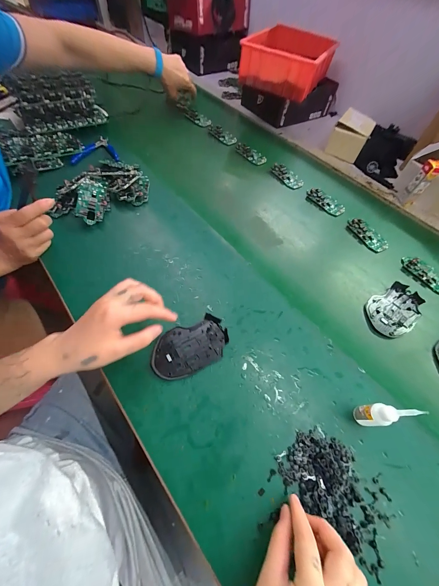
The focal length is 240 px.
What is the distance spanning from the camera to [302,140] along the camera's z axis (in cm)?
77.4

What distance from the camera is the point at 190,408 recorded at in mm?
316

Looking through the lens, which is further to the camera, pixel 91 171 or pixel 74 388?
pixel 91 171

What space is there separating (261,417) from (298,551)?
0.12 metres

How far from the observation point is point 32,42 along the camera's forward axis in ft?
1.77

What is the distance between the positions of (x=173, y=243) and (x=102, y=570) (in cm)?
43.8

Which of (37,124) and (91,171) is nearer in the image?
(91,171)

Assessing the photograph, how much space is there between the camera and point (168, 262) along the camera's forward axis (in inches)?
17.36

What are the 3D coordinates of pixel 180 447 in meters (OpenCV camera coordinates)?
(-0.048, 0.191, 0.293)

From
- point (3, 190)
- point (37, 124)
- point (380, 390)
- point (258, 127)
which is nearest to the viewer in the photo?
point (380, 390)

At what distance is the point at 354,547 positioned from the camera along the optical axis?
10.07 inches

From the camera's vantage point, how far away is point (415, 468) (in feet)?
0.97

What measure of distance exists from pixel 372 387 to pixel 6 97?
116.4 centimetres

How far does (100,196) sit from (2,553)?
506mm

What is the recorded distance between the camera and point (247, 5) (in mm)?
889

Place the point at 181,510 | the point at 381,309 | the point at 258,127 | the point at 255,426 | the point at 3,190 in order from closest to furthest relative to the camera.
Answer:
the point at 181,510, the point at 255,426, the point at 381,309, the point at 3,190, the point at 258,127

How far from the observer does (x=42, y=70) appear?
0.59m

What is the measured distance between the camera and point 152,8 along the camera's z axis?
912 millimetres

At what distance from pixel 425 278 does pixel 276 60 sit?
0.67 metres

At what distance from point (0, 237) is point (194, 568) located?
23.14 inches

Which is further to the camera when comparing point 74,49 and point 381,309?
point 74,49

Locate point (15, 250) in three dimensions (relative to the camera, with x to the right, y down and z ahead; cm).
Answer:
(-34.7, -7.2, 40.5)

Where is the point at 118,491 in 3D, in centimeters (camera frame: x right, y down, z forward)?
(-15.0, 29.5, 35.4)
